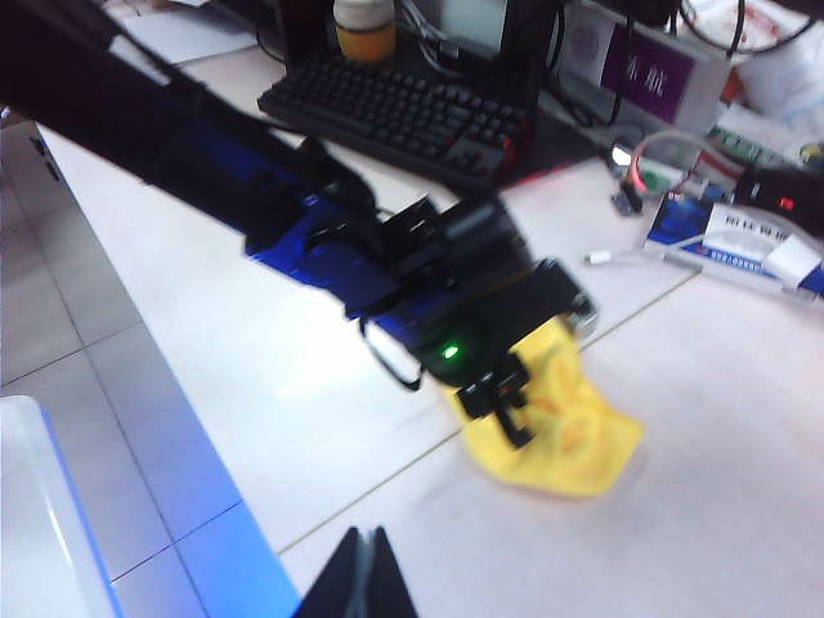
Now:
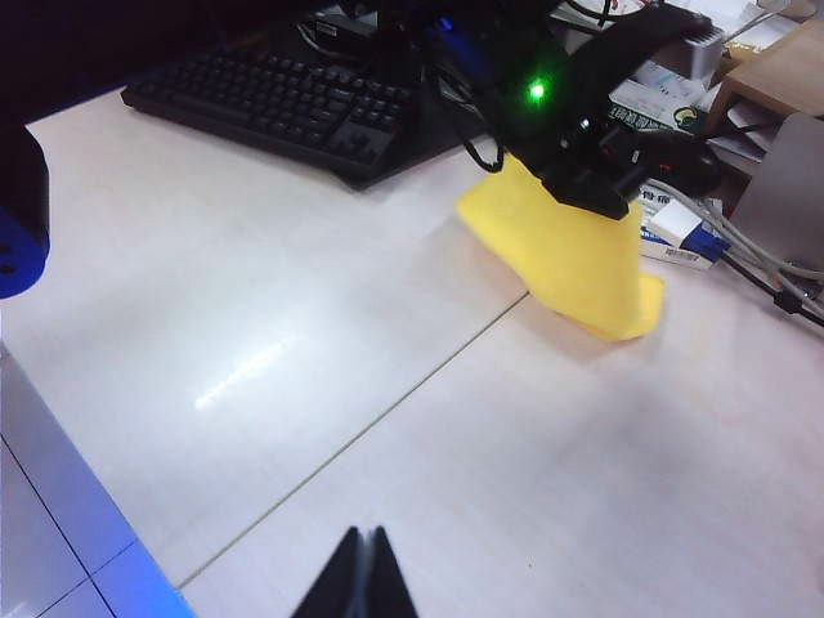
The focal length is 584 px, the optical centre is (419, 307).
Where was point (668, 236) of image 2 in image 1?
[786, 275]
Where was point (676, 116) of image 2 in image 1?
[802, 151]
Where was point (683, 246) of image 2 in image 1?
[801, 285]
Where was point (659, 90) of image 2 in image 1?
[785, 126]
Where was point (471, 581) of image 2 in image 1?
[553, 592]
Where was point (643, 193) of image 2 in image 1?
[759, 229]
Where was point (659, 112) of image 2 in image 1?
[784, 147]
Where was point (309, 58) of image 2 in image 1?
[431, 76]
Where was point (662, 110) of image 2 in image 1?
[787, 144]
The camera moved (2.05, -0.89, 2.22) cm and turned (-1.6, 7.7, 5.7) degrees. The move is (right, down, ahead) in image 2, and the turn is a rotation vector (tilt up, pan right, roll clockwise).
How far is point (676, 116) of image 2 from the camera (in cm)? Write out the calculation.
Same point in image 1: (802, 151)
Lens distortion: small
With the camera's turn undone = (802, 151) rotated by (1.6, -7.7, -5.7) degrees = (684, 114)
Shift in x = 684 - 676 = 8 px, too small to triangulate
Depth ≈ 67.7 cm
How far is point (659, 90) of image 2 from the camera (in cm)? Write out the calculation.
Same point in image 1: (785, 126)
Lens distortion: small
With the camera's turn undone = (785, 126) rotated by (1.6, -7.7, -5.7) degrees = (668, 91)
Shift in x = 668 - 659 = 9 px, too small to triangulate
Depth ≈ 69.3 cm
